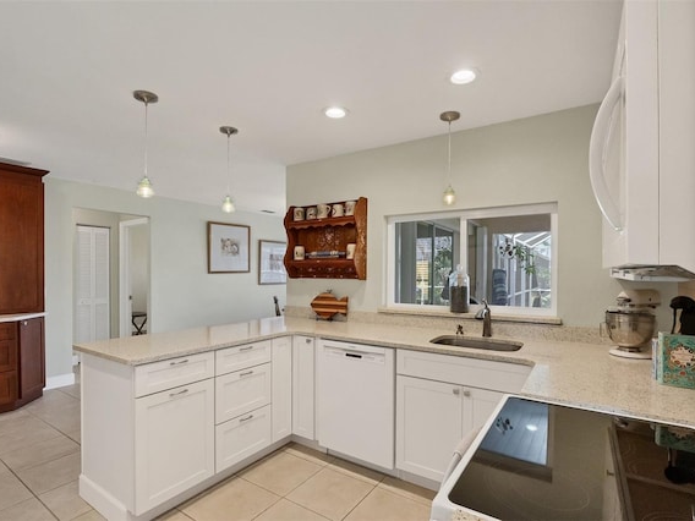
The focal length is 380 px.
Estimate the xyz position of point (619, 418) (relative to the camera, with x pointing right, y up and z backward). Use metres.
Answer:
(0.82, -0.48, -1.13)

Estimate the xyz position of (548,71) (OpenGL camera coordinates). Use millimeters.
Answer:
(1048, 983, -1949)

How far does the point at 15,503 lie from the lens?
7.22 ft

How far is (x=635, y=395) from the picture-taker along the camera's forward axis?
4.29 ft

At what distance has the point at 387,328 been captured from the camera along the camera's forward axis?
2.92m

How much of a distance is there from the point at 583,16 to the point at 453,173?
1.35 metres

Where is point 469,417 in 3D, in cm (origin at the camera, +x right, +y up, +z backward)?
(68, -87, -209)

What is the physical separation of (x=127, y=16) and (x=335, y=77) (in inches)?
37.9

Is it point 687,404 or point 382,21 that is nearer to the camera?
point 687,404

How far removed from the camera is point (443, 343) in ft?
8.51

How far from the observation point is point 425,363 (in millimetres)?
2233

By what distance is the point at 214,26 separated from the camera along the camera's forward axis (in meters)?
1.62

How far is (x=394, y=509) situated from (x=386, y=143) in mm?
2549

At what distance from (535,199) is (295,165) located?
7.28 feet

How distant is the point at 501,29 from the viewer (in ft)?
5.32

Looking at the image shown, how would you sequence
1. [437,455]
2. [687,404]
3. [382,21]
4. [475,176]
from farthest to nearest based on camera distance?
[475,176], [437,455], [382,21], [687,404]

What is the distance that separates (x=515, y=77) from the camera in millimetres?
2012

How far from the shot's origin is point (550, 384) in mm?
1418

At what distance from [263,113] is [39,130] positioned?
1.76 metres

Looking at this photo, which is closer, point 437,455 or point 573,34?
point 573,34

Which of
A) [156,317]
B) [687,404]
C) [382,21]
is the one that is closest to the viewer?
[687,404]

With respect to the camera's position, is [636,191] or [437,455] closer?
[636,191]

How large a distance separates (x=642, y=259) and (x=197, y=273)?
5638 mm
